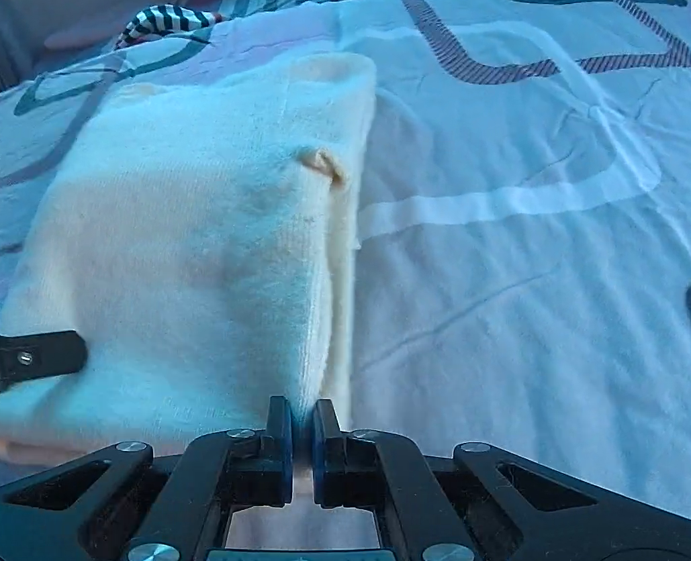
1. Please give distance of the spot at pixel (251, 389) from the patterned sheet near (571, 203). Write None for anything that's not in the picture.
7.4 inches
2. Answer this for the image: the spot at pixel (268, 521) closer to the camera than the spot at pixel (498, 30)?
Yes
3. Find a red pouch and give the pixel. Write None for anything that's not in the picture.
None
